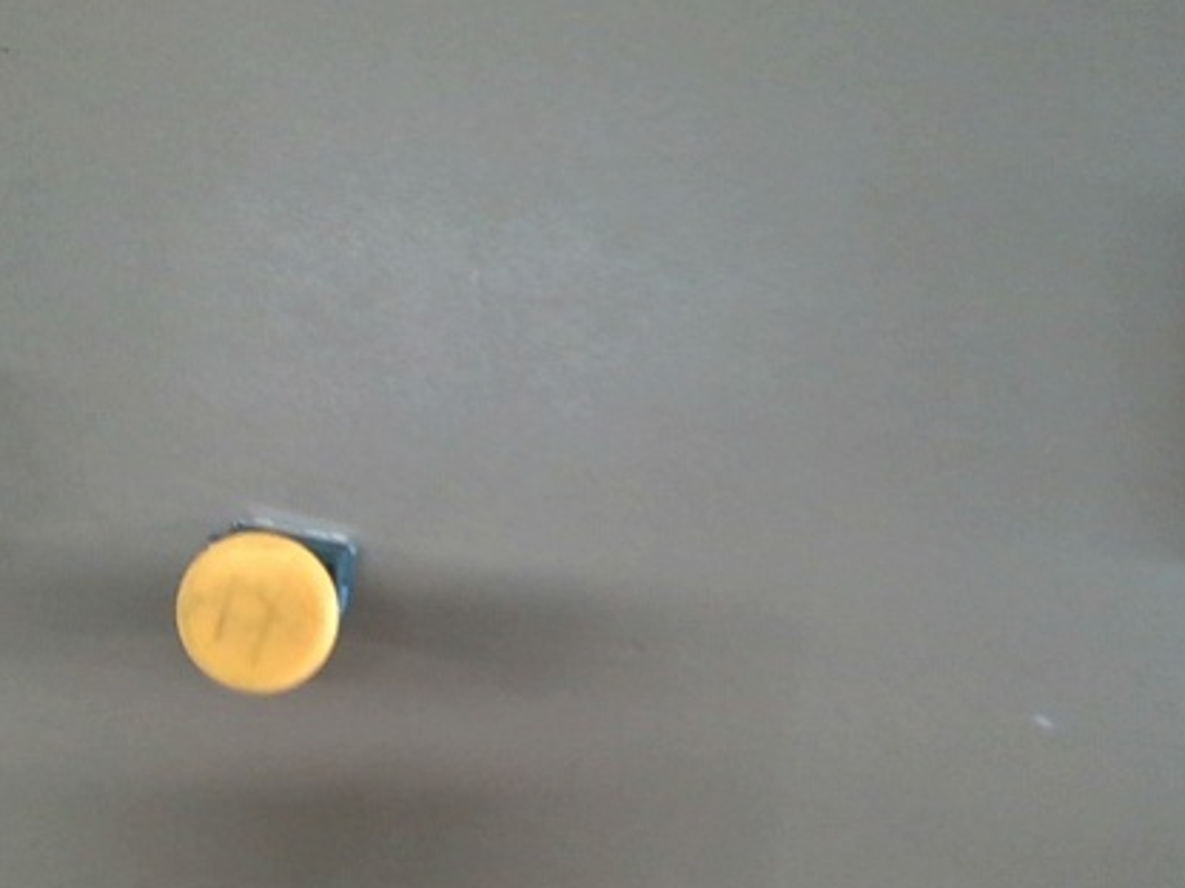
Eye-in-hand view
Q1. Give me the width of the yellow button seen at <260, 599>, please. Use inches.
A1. around 1.5 inches

